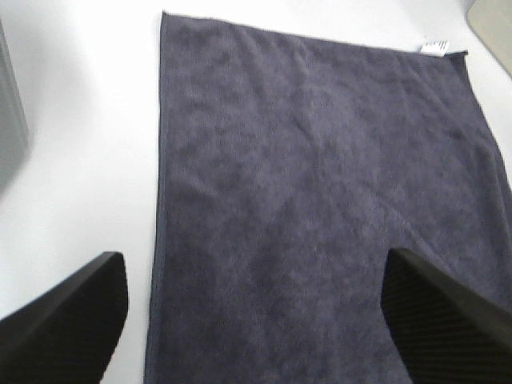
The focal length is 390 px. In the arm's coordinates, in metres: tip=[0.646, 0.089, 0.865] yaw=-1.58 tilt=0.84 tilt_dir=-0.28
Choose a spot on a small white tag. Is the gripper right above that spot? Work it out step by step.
Small white tag: pixel (436, 48)
Spot straight below the gripper: (181, 321)
Gap right in the picture ≈ 0.272 m
Gap up in the picture ≈ 0.309 m
Picture right, in the arm's axes = (cos(yaw), sin(yaw)) = (cos(-1.58), sin(-1.58)) = (-0.009, -1.000)
Picture up, in the arm's axes = (-sin(yaw), cos(yaw)) = (1.000, -0.009)
Move = gap right * picture right + gap up * picture up = 0.272 * (-0.009, -1.000) + 0.309 * (1.000, -0.009) = (0.307, -0.275) m
New position = tip + move = (0.646, 0.089) + (0.307, -0.275) = (0.953, -0.186) m
Length of the move = sqrt(0.307^2 + (-0.275)^2) = 0.412 m
Lined up (within 0.02 m)? 0.412 >= 0.02, so no
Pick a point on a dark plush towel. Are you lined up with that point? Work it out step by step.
Dark plush towel: pixel (315, 155)
Spot straight below the gripper: (181, 321)
Gap right in the picture ≈ 0.105 m
Gap up in the picture ≈ 0.138 m
Picture right, in the arm's axes = (cos(yaw), sin(yaw)) = (cos(-1.58), sin(-1.58)) = (-0.009, -1.000)
Picture up, in the arm's axes = (-sin(yaw), cos(yaw)) = (1.000, -0.009)
Move = gap right * picture right + gap up * picture up = 0.105 * (-0.009, -1.000) + 0.138 * (1.000, -0.009) = (0.137, -0.106) m
New position = tip + move = (0.646, 0.089) + (0.137, -0.106) = (0.783, -0.017) m
Length of the move = sqrt(0.137^2 + (-0.106)^2) = 0.173 m
Lined up (within 0.02 m)? 0.173 >= 0.02, so no
